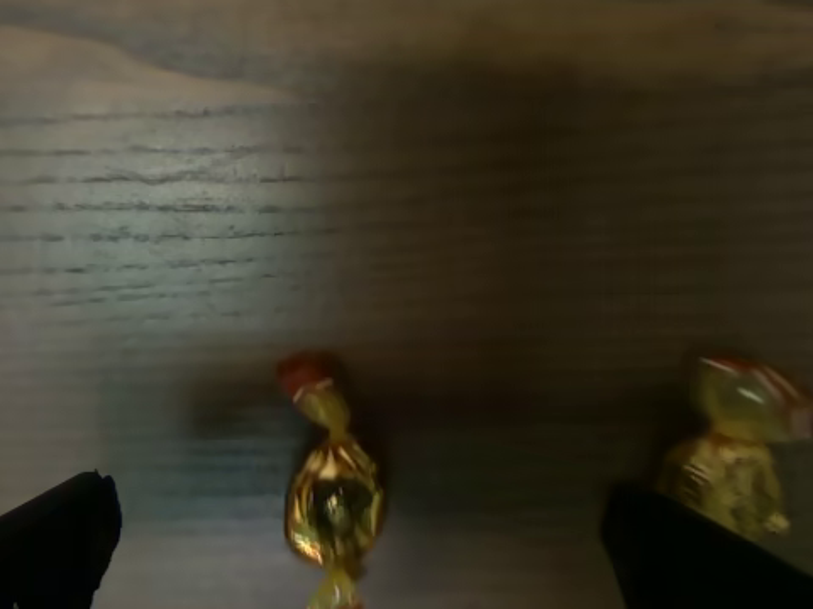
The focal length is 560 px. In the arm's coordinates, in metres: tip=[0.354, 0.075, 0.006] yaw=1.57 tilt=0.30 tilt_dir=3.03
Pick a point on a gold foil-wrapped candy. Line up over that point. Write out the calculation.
Gold foil-wrapped candy: pixel (332, 498)
Going straight down, the gripper lands at: (366, 449)
Error right in the picture ≈ -0.007 m
Error up in the picture ≈ -0.009 m
Picture right, in the arm's axes = (cos(yaw), sin(yaw)) = (cos(1.57), sin(1.57)) = (0.001, 1.000)
Picture up, in the arm's axes = (-sin(yaw), cos(yaw)) = (-1.000, 0.001)
Move = error right × picture right + error up × picture up = -0.007 × (0.001, 1.000) + (-0.009) × (-1.000, 0.001) = (0.009, -0.007) m
Target = tip + move = (0.354, 0.075) + (0.009, -0.007) = (0.363, 0.068) m
Length of the move = √(0.009² + (-0.007)²) = 0.011 m
Lined up already (within 0.02 m)? 0.011 < 0.02, so yes
